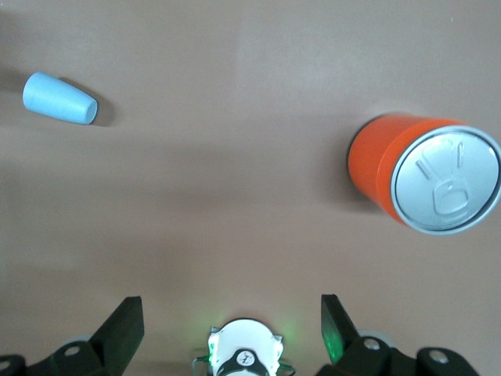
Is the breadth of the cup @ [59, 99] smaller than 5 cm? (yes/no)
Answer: No.
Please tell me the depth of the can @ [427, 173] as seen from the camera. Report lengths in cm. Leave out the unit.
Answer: 43.5
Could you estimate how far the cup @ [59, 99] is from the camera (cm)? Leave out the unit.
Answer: 55.6
